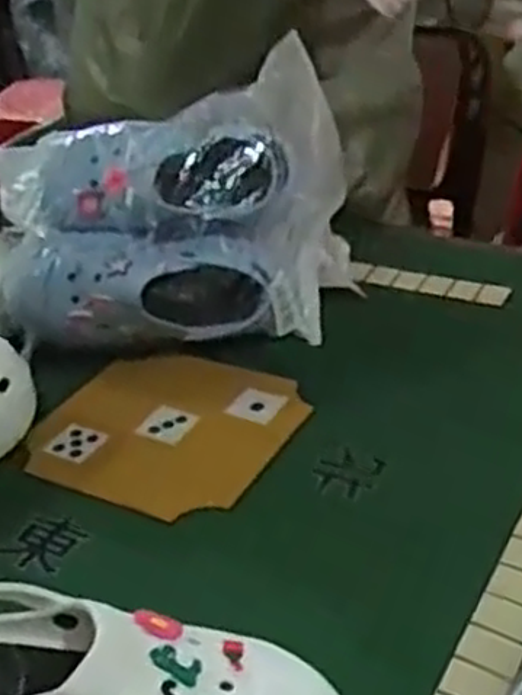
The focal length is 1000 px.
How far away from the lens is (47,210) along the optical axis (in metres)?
0.92

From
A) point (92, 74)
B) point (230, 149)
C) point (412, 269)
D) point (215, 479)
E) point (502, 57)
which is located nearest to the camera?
point (215, 479)

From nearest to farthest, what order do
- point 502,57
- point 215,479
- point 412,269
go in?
1. point 215,479
2. point 412,269
3. point 502,57

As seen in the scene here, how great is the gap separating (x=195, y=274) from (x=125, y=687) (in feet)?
1.50

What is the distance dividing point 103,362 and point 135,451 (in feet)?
0.36

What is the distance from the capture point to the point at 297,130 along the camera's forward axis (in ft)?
3.10

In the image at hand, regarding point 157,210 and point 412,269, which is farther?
point 412,269

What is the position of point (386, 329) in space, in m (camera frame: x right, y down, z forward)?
(0.120, -0.017, 0.961)

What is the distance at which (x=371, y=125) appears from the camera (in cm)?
125.5

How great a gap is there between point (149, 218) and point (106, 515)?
11.07 inches

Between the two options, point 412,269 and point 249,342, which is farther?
point 412,269

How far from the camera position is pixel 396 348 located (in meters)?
0.95

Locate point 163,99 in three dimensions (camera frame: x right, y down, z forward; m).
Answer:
(-0.119, -0.303, 1.226)

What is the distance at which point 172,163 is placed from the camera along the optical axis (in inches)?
35.44

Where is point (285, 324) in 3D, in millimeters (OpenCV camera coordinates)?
(23, -21, 949)

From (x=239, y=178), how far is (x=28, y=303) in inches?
8.75

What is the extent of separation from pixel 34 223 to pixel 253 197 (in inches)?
8.14

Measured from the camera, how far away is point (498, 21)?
2.35 metres

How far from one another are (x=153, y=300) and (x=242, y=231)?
102 millimetres

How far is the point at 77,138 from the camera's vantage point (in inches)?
37.01

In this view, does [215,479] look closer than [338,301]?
Yes

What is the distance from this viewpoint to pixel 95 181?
0.92m

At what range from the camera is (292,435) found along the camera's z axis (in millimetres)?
852
